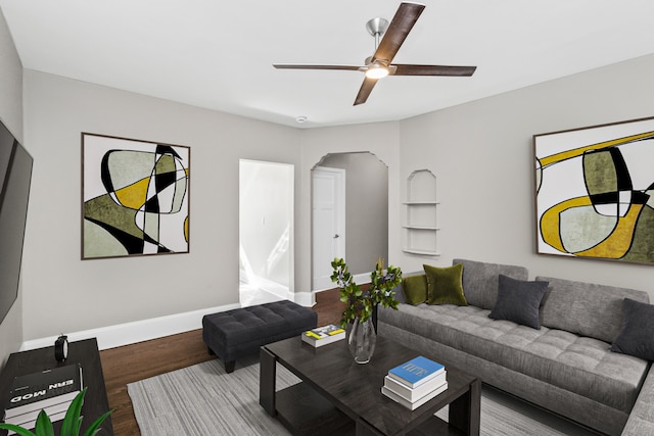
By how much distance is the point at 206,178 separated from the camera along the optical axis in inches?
161

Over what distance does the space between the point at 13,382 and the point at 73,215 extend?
2000 millimetres

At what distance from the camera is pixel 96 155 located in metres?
3.33

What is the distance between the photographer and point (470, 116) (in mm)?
3838

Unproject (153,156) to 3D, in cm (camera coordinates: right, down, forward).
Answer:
(-191, -67, 365)

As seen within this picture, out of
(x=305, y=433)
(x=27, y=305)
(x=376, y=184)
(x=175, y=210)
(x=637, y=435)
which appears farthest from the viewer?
(x=376, y=184)

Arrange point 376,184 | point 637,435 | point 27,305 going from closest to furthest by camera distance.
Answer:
point 637,435
point 27,305
point 376,184

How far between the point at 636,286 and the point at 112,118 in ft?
16.6

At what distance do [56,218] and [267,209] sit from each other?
9.91 feet

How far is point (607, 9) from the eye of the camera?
6.91 ft

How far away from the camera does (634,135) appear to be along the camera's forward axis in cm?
272

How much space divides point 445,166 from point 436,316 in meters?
1.96

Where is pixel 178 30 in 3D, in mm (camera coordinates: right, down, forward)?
(-1051, -1330, 2350)

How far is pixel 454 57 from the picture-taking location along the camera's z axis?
8.93ft

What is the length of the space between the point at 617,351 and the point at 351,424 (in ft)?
6.06

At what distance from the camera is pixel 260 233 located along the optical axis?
235 inches

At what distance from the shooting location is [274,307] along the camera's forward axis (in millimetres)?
3445

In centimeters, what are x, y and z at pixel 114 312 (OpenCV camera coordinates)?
(-220, 99, 345)

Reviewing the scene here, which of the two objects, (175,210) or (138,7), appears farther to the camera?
(175,210)

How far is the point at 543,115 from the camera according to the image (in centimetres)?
326

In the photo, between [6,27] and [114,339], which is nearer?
[6,27]

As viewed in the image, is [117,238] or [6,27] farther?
[117,238]

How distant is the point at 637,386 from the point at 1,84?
422 cm
